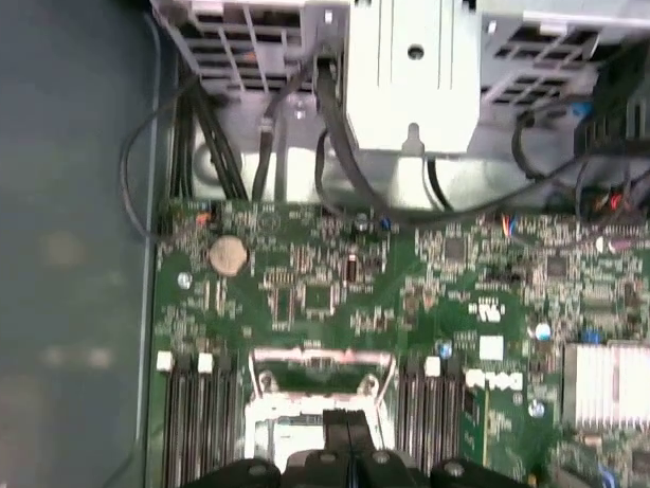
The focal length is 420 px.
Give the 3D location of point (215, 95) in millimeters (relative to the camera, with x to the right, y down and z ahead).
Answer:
(-63, -85, 240)

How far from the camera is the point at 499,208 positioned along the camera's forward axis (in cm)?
22.3

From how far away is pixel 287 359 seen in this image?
22.5 centimetres

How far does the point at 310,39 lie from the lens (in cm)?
17.9

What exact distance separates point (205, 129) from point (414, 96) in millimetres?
131

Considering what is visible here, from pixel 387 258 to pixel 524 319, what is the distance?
83mm

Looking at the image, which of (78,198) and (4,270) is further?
(78,198)

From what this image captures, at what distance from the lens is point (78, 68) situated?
15.3 cm

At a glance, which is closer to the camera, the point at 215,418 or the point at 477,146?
the point at 215,418

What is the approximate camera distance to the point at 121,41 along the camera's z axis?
0.183 m

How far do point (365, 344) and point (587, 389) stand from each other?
0.392ft

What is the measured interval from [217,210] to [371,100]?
11.2 cm

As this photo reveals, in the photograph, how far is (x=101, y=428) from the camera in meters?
0.176

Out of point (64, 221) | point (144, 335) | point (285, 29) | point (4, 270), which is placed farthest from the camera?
point (144, 335)

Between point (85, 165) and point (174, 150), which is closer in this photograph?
point (85, 165)

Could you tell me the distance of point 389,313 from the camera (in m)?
0.229

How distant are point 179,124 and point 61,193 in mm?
110

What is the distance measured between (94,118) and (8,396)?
0.105 m

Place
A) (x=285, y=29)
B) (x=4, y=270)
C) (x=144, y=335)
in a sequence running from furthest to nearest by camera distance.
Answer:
(x=144, y=335), (x=285, y=29), (x=4, y=270)

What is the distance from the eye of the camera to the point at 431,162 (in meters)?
0.238

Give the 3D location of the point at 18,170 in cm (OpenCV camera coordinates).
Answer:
(-9.2, -2.2, 12.5)

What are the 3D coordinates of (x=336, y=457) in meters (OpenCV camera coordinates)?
(0.003, 0.054, 0.106)

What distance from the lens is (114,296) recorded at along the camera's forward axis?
186 mm
